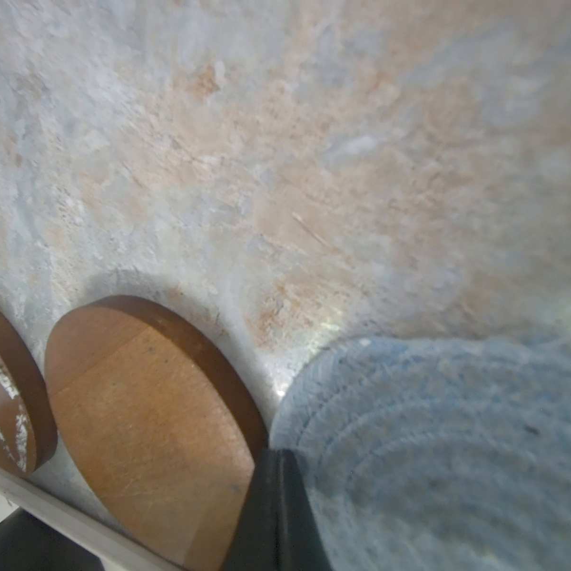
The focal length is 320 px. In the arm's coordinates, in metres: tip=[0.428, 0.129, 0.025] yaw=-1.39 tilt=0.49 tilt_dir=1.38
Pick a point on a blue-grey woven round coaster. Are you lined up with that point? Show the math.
Blue-grey woven round coaster: at (469, 462)
Spot straight below the gripper: (285, 444)
Error right in the image ~ 0.047 m
Error up in the image ~ 0.020 m, ignoring height (the point only appears below the landing spot because of the viewpoint)
Image right, in the arm's axes = (cos(yaw), sin(yaw)) = (cos(-1.39), sin(-1.39)) = (0.180, -0.984)
Image up, in the arm's axes = (-sin(yaw), cos(yaw)) = (0.984, 0.180)
Move = error right * image right + error up * image up = 0.047 * (0.180, -0.984) + 0.020 * (0.984, 0.180) = (0.028, -0.043) m
Goal = tip + move = (0.428, 0.129) + (0.028, -0.043) = (0.456, 0.086) m
Length of the move = sqrt(0.028**2 + (-0.043)**2) = 0.051 m
Lined up (within 0.02 m)? 0.051 >= 0.02, so no
